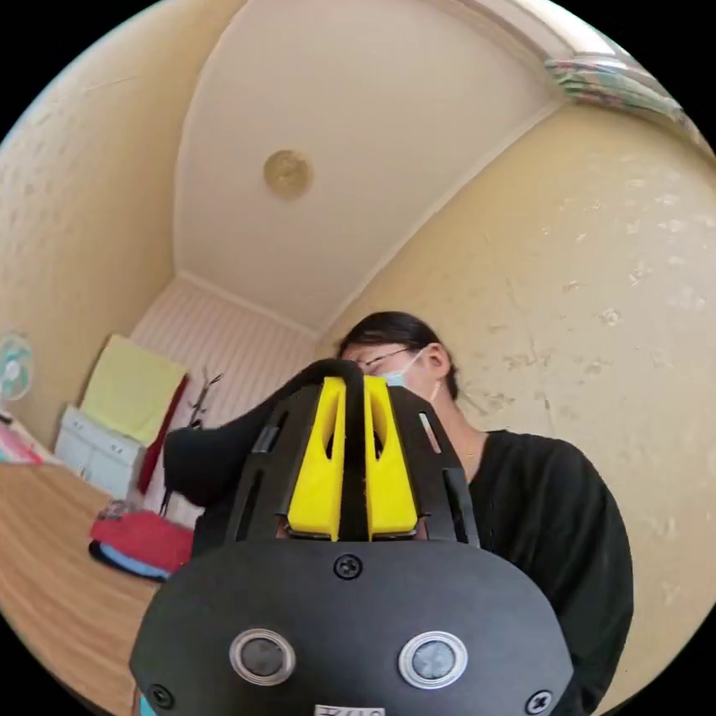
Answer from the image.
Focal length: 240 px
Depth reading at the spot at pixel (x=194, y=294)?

Maybe 9.4 feet.

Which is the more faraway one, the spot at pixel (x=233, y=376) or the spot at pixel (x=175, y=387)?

The spot at pixel (x=233, y=376), I'd say.

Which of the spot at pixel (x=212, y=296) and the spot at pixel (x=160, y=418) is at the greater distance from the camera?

The spot at pixel (x=212, y=296) is more distant.

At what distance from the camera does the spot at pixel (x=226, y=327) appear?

Depth: 9.6 feet.

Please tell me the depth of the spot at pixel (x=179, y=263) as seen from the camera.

About 8.7 feet from the camera.

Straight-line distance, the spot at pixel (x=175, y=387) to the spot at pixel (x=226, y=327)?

Approximately 3.7 feet.

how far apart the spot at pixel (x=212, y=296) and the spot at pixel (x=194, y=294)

Approximately 0.9 feet.

